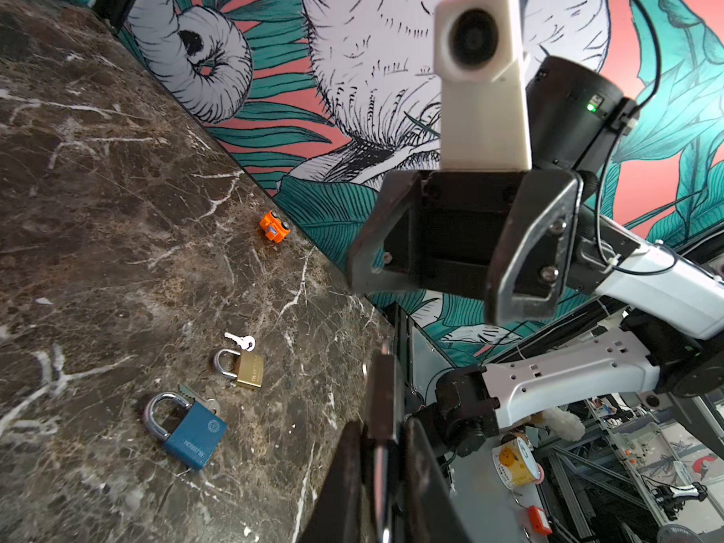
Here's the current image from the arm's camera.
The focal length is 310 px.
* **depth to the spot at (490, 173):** 152mm
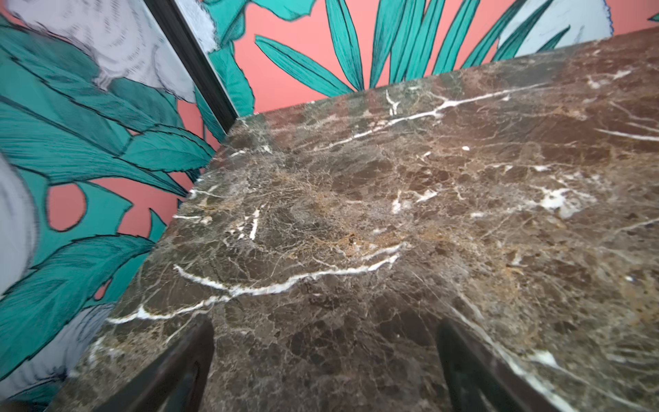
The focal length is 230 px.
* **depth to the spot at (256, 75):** 423mm
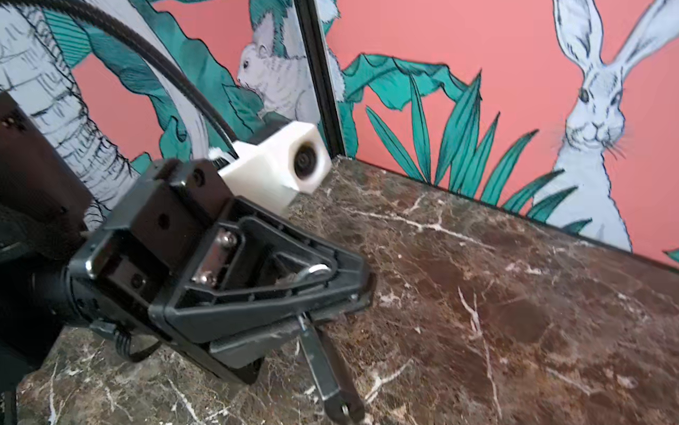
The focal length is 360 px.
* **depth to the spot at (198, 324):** 139mm
